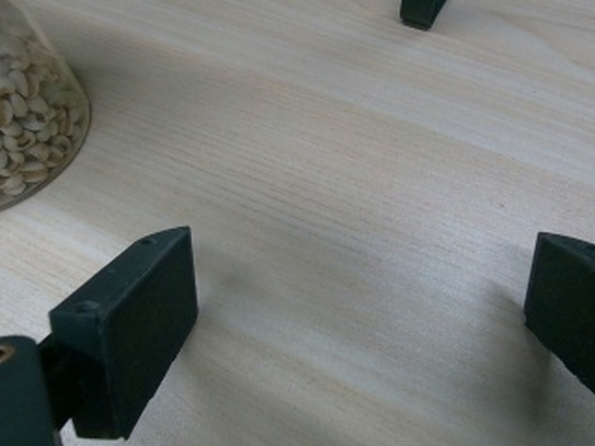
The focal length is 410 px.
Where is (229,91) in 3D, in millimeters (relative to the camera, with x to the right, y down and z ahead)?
(-23, -45, 139)

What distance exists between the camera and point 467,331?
9.6 cm

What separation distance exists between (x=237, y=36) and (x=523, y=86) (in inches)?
4.14

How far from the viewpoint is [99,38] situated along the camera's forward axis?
0.515ft

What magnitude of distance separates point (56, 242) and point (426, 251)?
0.101m

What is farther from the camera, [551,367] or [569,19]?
[569,19]

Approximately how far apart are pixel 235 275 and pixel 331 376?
1.38 inches

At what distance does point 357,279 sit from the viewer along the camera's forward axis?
0.104m

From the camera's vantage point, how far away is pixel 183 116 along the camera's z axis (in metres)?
0.135

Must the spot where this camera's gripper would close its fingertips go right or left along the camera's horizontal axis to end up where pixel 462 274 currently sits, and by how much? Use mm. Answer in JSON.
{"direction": "right", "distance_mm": 27}

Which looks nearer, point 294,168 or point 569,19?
point 294,168

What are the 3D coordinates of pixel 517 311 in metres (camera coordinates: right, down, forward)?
(0.055, 0.022, 0.097)

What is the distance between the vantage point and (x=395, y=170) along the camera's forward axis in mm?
120

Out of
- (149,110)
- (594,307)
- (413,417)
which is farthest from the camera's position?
(149,110)

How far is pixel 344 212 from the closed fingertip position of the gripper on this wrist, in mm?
10

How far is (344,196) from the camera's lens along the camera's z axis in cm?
11.7

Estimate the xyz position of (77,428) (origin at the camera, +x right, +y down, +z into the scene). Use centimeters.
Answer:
(-3.3, 3.1, 6.2)

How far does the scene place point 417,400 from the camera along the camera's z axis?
89mm

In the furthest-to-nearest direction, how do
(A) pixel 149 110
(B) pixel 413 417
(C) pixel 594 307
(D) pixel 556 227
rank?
(A) pixel 149 110 → (D) pixel 556 227 → (B) pixel 413 417 → (C) pixel 594 307

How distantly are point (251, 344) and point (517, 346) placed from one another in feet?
0.209

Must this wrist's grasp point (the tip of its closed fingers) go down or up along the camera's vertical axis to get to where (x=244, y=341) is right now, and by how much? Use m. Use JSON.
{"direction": "down", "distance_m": 0.022}

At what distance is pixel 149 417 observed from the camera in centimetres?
9.2

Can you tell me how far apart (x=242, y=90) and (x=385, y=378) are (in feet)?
0.334

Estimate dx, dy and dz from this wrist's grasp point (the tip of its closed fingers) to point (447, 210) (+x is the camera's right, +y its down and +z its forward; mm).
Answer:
(27, -10, 1)

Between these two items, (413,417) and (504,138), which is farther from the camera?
(504,138)

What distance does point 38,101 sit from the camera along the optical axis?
0.369 feet

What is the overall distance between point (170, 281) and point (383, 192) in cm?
6.6
